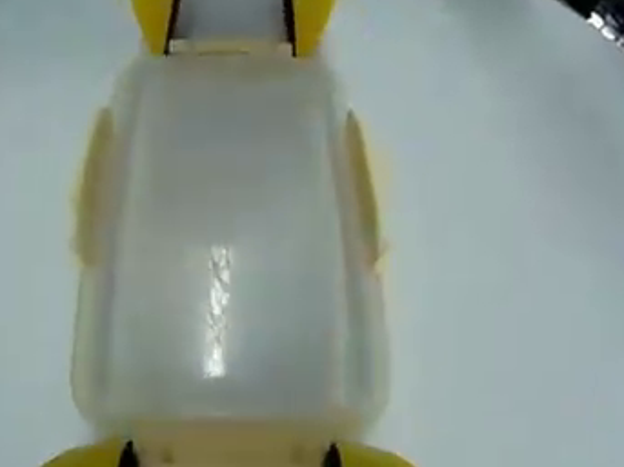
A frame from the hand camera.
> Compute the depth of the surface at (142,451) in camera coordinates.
roughly 3.9 in
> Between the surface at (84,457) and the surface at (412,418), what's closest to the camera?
the surface at (84,457)
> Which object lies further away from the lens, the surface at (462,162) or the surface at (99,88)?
the surface at (462,162)
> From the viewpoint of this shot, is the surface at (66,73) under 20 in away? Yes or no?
yes
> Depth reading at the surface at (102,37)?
roughly 7.3 in
